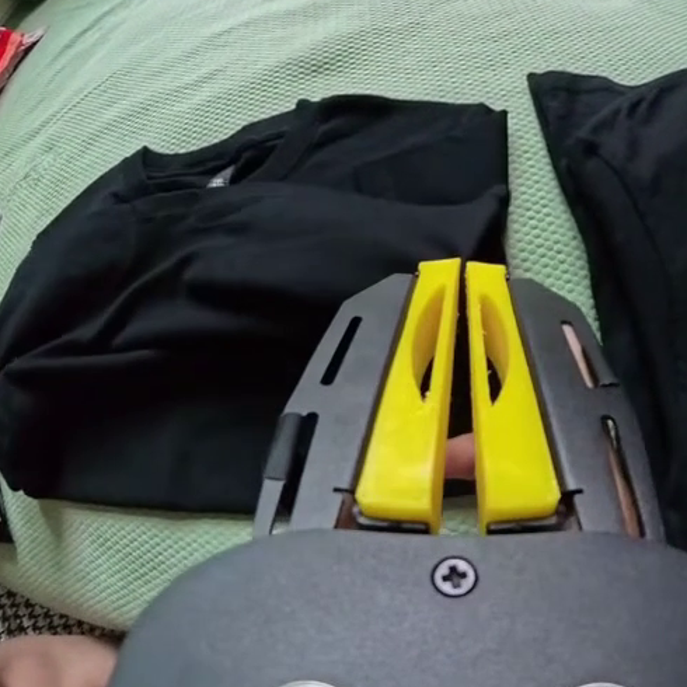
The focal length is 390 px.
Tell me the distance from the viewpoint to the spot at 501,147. 29.1 cm.
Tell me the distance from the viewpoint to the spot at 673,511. 17.6 cm.
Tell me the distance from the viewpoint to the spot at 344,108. 35.3 cm.
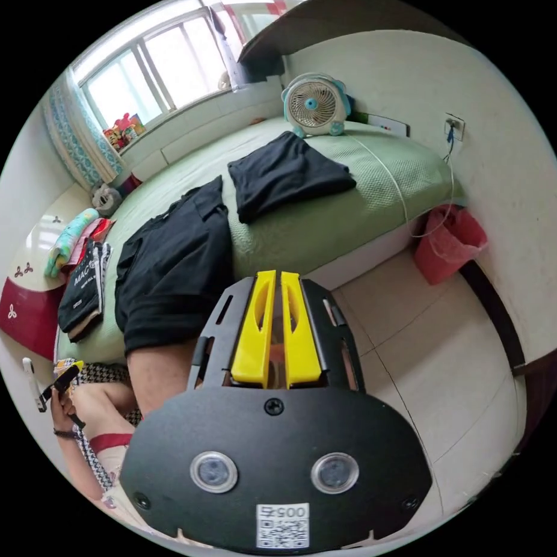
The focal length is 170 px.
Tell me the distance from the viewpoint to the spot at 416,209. 42.0 cm.
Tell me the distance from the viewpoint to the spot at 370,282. 85.2 cm.
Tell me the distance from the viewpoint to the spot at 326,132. 61.5 cm.
